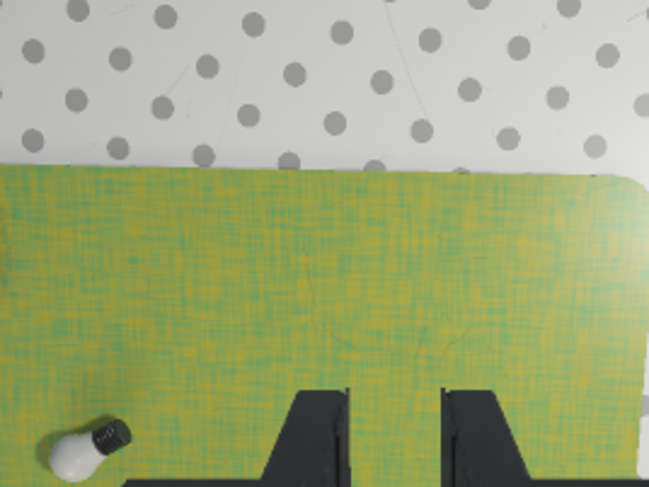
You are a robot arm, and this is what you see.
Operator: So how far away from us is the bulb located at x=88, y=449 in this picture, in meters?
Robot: 0.364 meters
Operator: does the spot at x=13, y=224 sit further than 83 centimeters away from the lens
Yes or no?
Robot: no
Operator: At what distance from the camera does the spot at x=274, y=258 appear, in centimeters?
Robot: 36.6 centimeters
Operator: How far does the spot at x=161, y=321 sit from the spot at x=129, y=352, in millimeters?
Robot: 19 millimeters
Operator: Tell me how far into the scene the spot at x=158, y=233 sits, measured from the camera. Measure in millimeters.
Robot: 370 millimeters
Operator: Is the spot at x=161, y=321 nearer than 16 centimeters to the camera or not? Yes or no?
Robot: no
